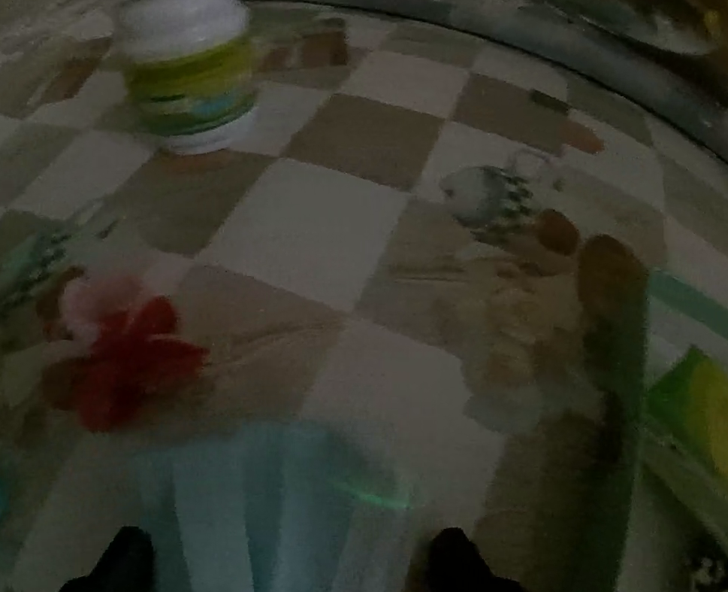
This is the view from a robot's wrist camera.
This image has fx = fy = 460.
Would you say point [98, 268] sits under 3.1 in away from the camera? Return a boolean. false
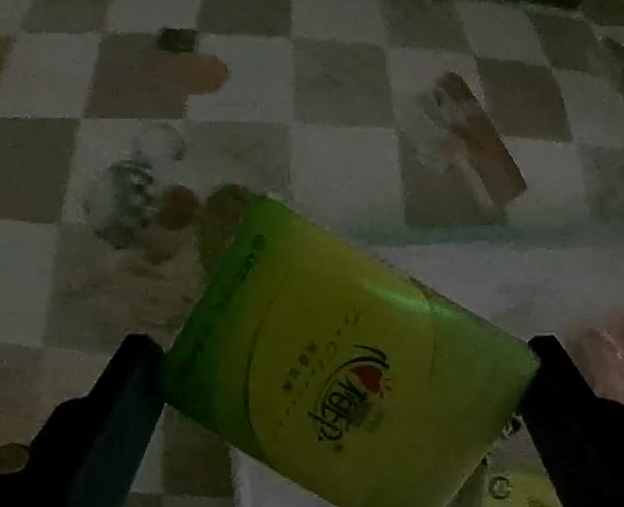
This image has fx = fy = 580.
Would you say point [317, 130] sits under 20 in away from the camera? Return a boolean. true
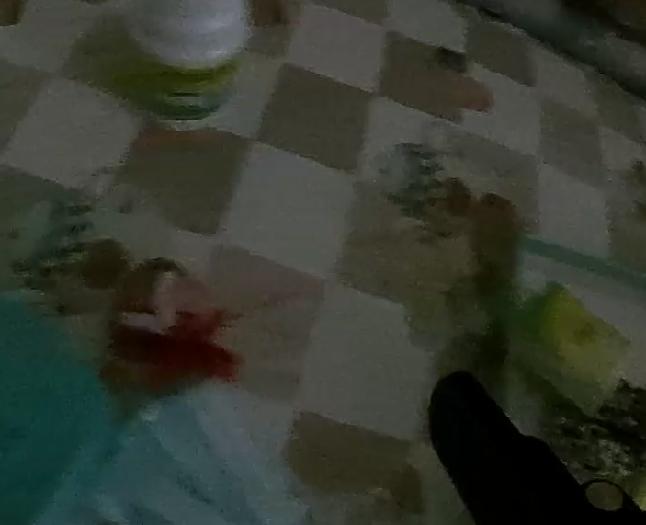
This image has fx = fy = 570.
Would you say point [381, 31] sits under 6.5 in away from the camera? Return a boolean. false
